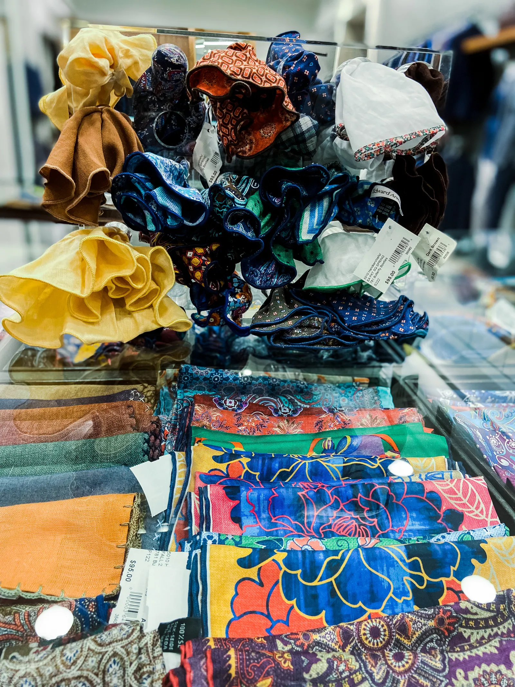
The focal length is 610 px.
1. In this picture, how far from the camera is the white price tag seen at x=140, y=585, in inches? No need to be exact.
13 inches from the camera.
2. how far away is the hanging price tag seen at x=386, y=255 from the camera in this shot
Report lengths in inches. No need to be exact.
Estimated at 17 inches.
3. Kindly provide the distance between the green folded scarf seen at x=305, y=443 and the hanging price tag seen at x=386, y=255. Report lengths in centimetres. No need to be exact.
About 14 centimetres, straight-line.
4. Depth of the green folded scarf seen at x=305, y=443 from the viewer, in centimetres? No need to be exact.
Looks like 43 centimetres.
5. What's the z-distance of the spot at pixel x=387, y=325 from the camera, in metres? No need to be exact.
It's about 0.46 metres away.
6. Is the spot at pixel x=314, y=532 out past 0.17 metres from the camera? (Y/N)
Y
